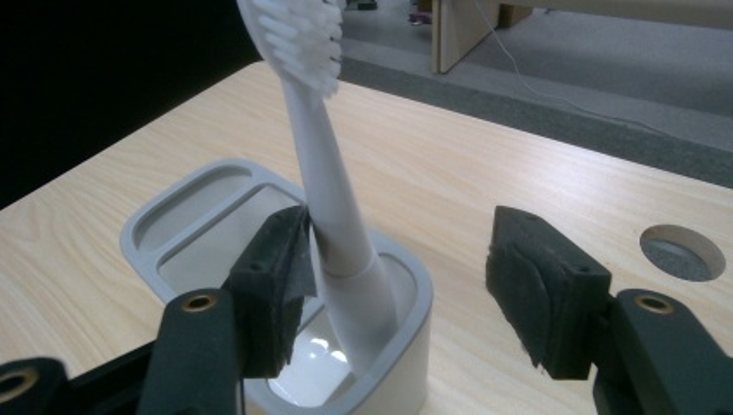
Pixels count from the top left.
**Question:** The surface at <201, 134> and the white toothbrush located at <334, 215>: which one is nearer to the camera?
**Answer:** the white toothbrush located at <334, 215>

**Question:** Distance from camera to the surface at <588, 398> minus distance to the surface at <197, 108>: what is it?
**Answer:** -0.268 meters

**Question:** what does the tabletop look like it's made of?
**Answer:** Wood or wood-look laminate

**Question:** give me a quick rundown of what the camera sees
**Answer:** A white toothbrush stands in a pale holder with grey trim on a light tabletop. Two dark gripper fingers are open on either side of the brush. Behind the table there's a grey floor with a thin cable running across it.

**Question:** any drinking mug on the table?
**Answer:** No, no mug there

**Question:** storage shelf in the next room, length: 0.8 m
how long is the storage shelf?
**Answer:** The storage shelf is 0.8 m long.

